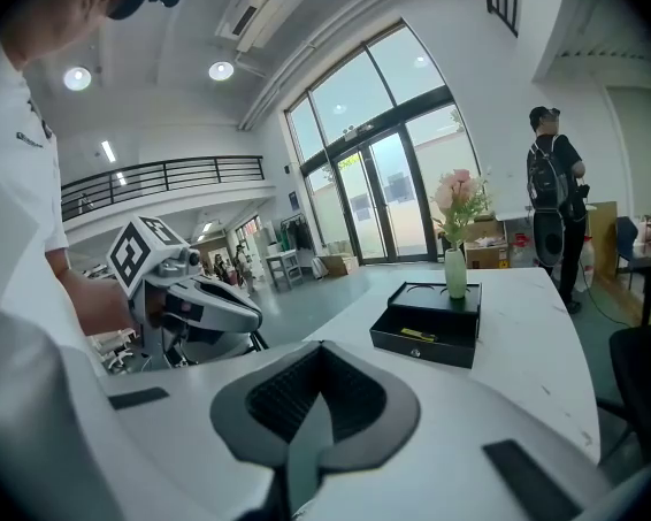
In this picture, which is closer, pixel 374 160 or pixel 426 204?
pixel 426 204

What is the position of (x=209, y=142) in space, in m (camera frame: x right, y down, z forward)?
(-2.985, -3.057, 3.469)

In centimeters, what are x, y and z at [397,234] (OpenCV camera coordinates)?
(141.2, -51.8, 325.8)

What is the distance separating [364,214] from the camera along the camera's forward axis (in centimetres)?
357.4

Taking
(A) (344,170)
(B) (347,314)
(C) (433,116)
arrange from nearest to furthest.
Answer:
(B) (347,314), (C) (433,116), (A) (344,170)

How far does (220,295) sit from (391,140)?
3.59m

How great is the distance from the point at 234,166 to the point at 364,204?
138.99 inches

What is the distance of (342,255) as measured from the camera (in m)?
3.68

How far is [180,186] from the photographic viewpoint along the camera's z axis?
3063 mm

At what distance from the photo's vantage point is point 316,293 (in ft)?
10.01

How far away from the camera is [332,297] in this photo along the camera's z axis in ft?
8.93

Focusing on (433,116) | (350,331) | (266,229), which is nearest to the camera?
(350,331)

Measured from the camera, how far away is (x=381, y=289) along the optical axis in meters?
0.76

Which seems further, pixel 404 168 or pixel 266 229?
pixel 266 229

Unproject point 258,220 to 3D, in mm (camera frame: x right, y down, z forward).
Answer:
(-2102, -1257, 5160)

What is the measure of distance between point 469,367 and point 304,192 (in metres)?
4.37

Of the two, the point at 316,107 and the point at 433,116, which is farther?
the point at 316,107

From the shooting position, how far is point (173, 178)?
2923 mm

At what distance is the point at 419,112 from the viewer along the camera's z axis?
212.8cm

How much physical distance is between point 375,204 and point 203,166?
4.14 m

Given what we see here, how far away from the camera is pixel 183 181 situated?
3089 mm

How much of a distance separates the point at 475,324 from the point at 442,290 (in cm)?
15.9

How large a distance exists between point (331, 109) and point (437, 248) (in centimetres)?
361.7
